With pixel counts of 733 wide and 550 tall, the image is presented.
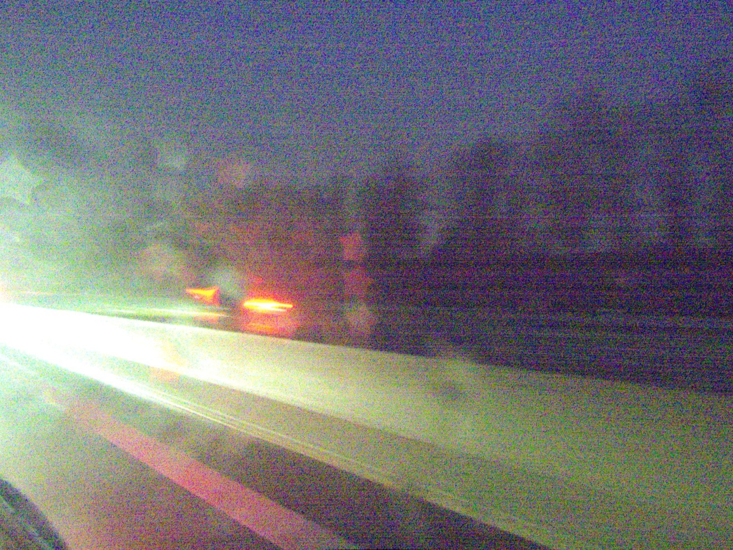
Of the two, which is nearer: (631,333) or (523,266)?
(631,333)

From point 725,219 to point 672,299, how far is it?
650 cm

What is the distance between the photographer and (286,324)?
1002 inches

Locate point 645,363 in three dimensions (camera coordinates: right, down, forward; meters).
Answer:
(7.52, 2.32, 12.10)

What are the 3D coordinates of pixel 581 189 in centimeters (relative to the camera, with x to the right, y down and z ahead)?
(1691, -649, 3536)

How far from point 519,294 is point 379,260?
17.3 m

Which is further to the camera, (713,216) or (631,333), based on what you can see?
(713,216)

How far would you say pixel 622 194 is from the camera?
35792mm

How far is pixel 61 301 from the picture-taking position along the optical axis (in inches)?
382

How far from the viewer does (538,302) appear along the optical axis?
3336 cm

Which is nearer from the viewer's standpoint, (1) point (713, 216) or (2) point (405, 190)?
(1) point (713, 216)

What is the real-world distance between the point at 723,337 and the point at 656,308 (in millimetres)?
5226

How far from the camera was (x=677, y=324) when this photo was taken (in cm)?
2418

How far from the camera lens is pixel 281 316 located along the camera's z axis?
2556 cm

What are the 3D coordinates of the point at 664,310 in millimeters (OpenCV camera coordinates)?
(18271, 2126, 27503)

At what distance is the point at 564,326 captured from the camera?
28.5m

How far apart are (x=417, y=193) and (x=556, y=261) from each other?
18.1 metres

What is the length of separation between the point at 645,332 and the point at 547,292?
9585 millimetres

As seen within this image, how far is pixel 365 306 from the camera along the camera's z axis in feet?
145

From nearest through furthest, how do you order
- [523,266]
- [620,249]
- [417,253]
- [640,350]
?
[640,350] < [620,249] < [523,266] < [417,253]

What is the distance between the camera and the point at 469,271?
41996mm

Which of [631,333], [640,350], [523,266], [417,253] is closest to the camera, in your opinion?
[640,350]

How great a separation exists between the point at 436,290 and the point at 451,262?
5.65 metres
